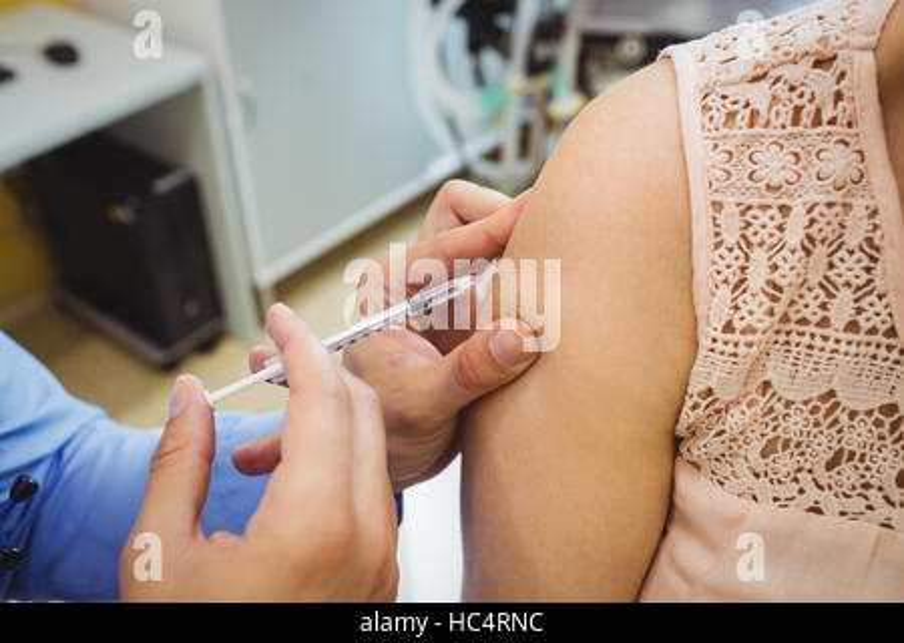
Looking through the camera, the syringe needle is about 37.3cm away.
